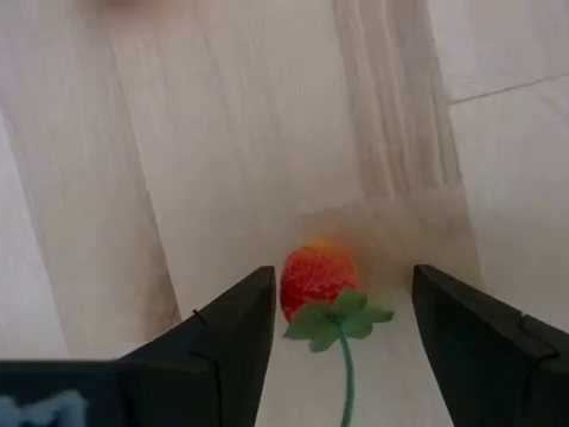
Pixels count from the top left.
How far does the small red stemmed strawberry at (319,275) lie from the point of view of this shot?
=> Roughly 10.0cm.
what depth is the spot at (518,332) at
=> Roughly 6.3cm.
Are the camera and the spot at (253,39) separated by more than 22cm? Return a boolean.
=> False
What's the distance to the spot at (199,204) from the camera position?
=> Roughly 12.0cm.
Estimate depth: the spot at (411,231).
=> Roughly 10.6cm.
Distance, the spot at (396,397) to the small red stemmed strawberry at (319,275)?
=> Roughly 4.7cm.
The spot at (264,74) — depth?
=> Roughly 11.1cm.
